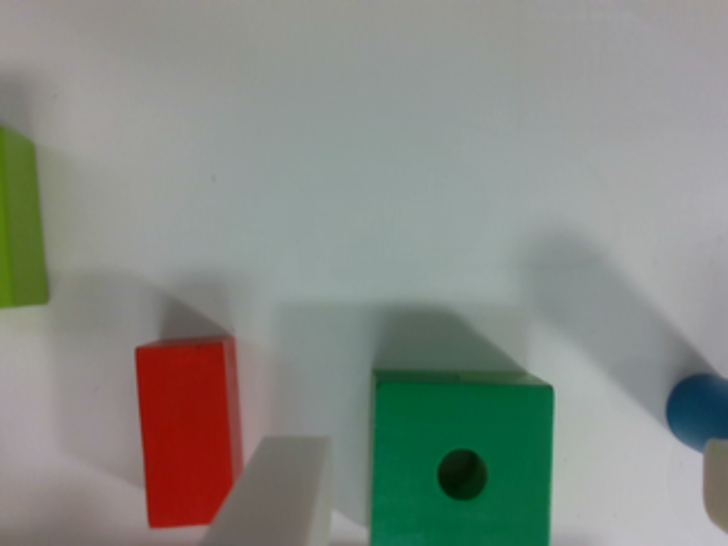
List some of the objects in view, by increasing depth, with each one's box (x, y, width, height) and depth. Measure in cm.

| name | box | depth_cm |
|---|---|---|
| red rectangular block | [136, 337, 107, 191] | 23.2 |
| lime green block | [0, 127, 48, 180] | 23.9 |
| blue cylinder | [667, 373, 61, 80] | 24.5 |
| green cube with hole | [371, 371, 184, 175] | 25.6 |

